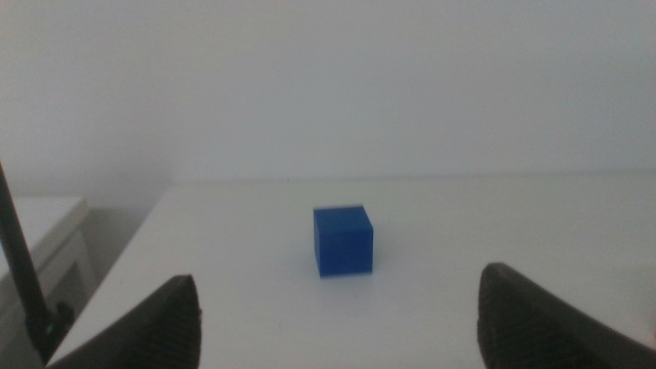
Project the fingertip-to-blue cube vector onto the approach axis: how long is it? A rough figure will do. The forward offset of the blue cube from the gripper's fingertips along the gripper's pointing direction is 0.31 m.
